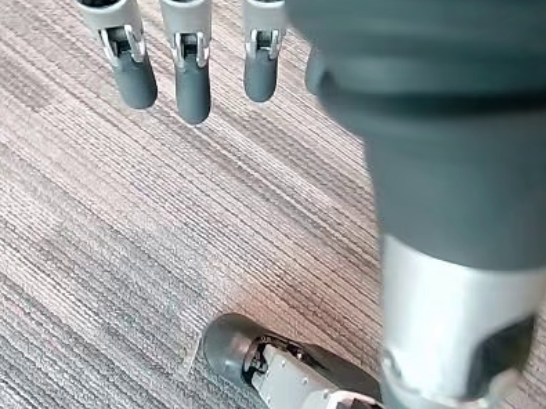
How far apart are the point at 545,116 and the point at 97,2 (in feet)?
0.361

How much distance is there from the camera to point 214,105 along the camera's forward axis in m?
0.471

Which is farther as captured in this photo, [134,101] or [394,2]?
[134,101]

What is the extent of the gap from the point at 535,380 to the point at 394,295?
48.7 cm

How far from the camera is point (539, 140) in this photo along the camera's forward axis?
0.159ft

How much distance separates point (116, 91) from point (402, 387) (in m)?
0.455

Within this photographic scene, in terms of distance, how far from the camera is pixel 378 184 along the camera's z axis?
0.060 metres

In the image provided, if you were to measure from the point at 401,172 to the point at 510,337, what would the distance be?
3.0 centimetres

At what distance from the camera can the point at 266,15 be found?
0.133m

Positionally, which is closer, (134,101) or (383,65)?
(383,65)

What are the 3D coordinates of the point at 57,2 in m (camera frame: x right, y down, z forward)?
(-0.254, -0.240, 0.450)

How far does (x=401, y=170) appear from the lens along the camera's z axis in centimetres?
5.4

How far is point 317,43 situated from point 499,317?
44 millimetres

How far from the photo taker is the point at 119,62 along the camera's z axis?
14.4 centimetres

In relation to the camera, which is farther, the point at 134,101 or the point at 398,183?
the point at 134,101

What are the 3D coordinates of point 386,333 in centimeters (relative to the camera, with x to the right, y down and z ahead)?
(1.9, 2.1, 7.4)

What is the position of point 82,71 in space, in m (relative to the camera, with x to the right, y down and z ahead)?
(-0.219, -0.154, 0.448)

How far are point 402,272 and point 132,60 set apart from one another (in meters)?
0.122

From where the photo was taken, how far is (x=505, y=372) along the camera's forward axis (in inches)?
2.68

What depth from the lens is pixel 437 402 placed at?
0.074 metres

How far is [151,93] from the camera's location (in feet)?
0.534
